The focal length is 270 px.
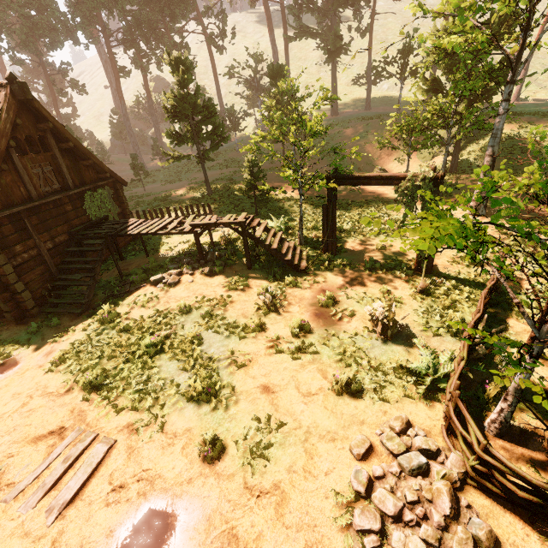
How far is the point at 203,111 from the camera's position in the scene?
1823cm

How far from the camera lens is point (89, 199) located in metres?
13.6

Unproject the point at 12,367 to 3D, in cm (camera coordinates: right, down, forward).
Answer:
(-772, 277, 809)

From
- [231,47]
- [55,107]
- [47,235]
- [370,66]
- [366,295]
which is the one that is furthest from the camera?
[231,47]

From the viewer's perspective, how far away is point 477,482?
447cm

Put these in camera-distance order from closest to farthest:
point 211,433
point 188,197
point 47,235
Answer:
point 211,433 < point 47,235 < point 188,197

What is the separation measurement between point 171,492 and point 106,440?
191cm

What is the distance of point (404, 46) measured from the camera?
29.4 m

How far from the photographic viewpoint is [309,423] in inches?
221

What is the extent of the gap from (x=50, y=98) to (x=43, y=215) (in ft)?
169

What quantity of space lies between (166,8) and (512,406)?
44.4 meters

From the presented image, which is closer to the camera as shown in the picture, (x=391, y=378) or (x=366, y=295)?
(x=391, y=378)

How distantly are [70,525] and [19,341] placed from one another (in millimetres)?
7278

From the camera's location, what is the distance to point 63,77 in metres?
31.8

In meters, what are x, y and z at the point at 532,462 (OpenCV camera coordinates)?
(4.37, 3.19, 4.64)

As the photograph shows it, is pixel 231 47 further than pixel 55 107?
Yes

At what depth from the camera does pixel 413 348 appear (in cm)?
716

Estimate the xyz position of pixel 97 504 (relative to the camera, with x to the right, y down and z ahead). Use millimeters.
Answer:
(-3040, 3967, 4711)

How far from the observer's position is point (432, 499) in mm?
4133

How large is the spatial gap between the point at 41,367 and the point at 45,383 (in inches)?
48.6

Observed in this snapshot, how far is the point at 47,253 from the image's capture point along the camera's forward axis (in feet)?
37.0

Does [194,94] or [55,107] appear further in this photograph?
[55,107]

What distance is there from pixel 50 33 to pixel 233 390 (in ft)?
135
